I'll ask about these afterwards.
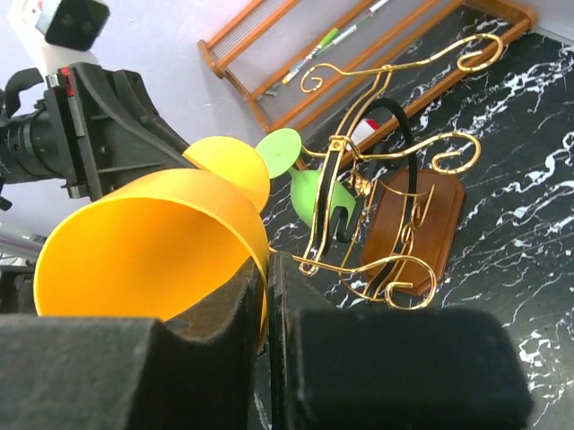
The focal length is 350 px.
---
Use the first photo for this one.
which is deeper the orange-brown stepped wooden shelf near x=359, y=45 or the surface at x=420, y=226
Looks like the orange-brown stepped wooden shelf near x=359, y=45.

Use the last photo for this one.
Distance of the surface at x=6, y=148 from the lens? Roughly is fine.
280mm, roughly.

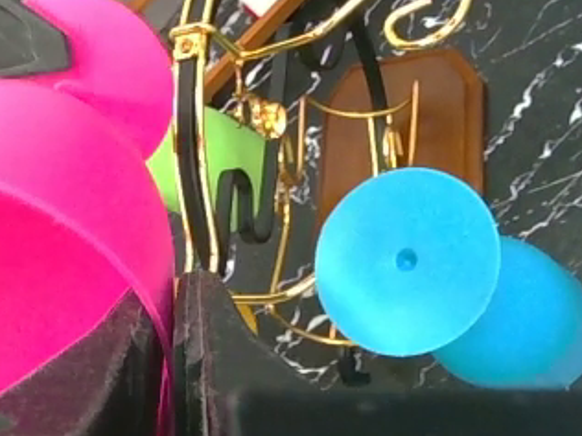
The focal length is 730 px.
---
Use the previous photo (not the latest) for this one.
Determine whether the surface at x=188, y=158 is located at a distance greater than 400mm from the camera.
no

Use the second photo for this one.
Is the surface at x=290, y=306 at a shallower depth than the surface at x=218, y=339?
no

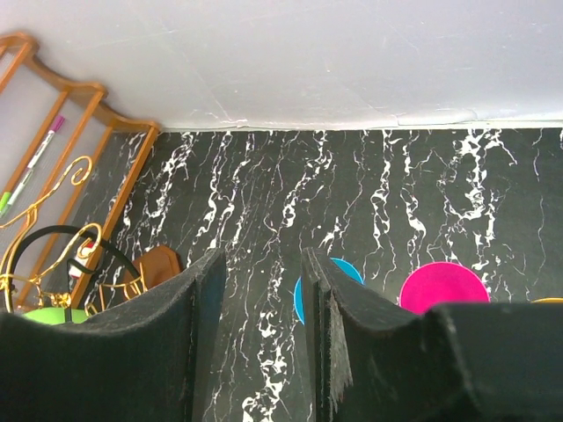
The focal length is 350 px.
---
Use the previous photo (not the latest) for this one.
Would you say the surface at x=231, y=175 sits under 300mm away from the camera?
no

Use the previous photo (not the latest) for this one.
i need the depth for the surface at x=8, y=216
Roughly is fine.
Its depth is about 165mm.

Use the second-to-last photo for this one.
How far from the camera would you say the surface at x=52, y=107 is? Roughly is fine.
It's roughly 136mm from the lens.

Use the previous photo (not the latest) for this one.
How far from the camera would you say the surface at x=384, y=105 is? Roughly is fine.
The camera is 571mm from the surface at x=384, y=105.

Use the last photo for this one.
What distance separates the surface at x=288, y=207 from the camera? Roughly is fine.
634mm.

